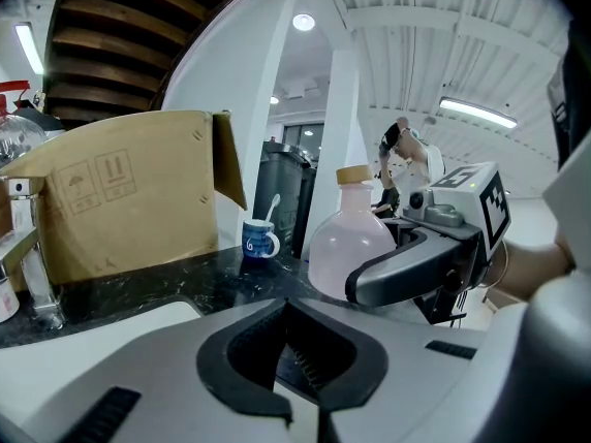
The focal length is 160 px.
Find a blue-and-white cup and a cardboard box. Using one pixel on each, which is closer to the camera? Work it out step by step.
Blue-and-white cup: pixel (259, 242), depth: about 34.9 cm
Cardboard box: pixel (143, 216), depth: about 21.1 cm
Depths: 21.1 < 34.9
Closer to the camera: cardboard box
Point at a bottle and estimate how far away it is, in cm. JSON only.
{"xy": [353, 235], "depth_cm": 11.4}
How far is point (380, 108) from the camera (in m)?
2.287
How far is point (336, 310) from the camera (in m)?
0.084
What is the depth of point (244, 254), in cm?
36.6
